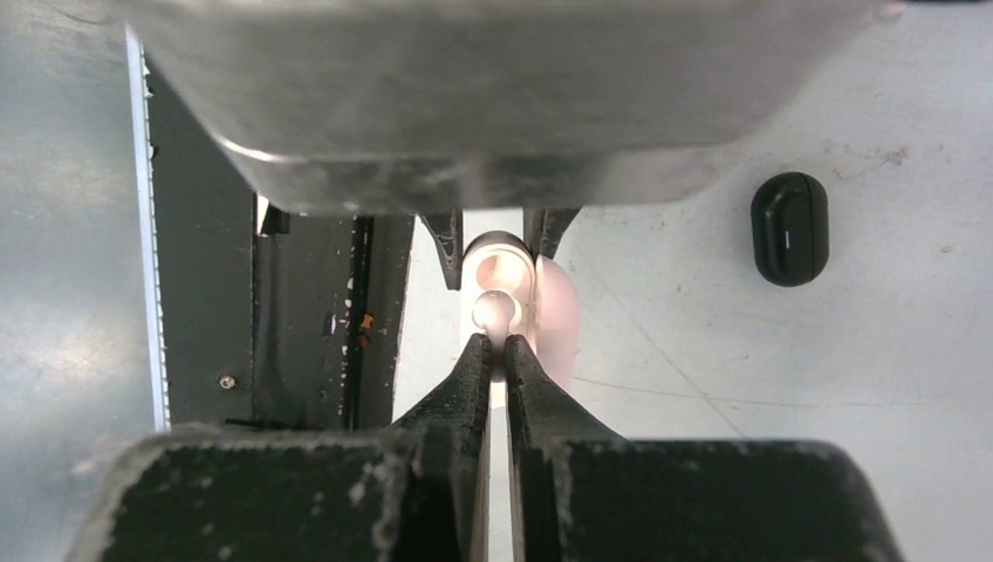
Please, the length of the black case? close to 6.5 centimetres
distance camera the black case Roughly 27.7 centimetres.
